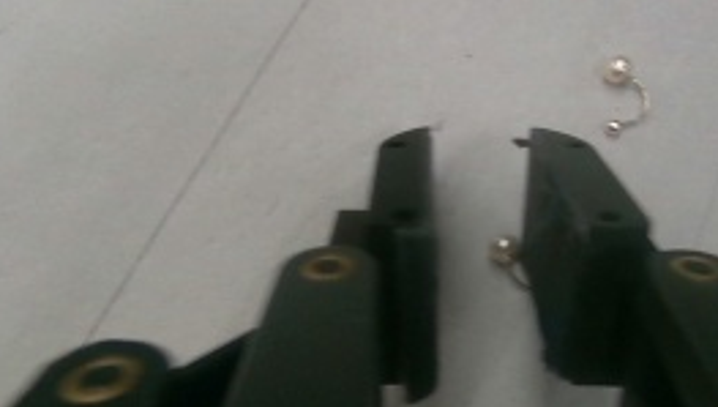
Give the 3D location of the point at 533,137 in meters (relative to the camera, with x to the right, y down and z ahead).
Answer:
(0.029, -0.011, 0.096)

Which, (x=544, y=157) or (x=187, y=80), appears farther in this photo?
(x=187, y=80)

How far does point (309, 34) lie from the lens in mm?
128

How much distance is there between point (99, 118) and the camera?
0.12 metres

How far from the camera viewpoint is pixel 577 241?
7.4 cm

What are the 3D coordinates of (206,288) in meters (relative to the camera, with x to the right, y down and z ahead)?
(-0.027, 0.015, 0.110)

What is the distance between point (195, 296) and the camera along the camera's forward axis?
109 millimetres

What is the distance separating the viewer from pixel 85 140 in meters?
0.12

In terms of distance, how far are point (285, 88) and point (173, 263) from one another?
4.0 centimetres

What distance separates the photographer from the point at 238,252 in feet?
0.37

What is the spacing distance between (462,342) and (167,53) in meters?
0.08

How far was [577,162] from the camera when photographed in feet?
0.28

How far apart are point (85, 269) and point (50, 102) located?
0.120 ft

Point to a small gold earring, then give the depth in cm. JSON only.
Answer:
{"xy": [503, 249], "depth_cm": 10.6}

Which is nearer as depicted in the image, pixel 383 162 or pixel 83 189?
pixel 383 162

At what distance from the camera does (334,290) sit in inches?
2.80

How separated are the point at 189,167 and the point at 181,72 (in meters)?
0.02
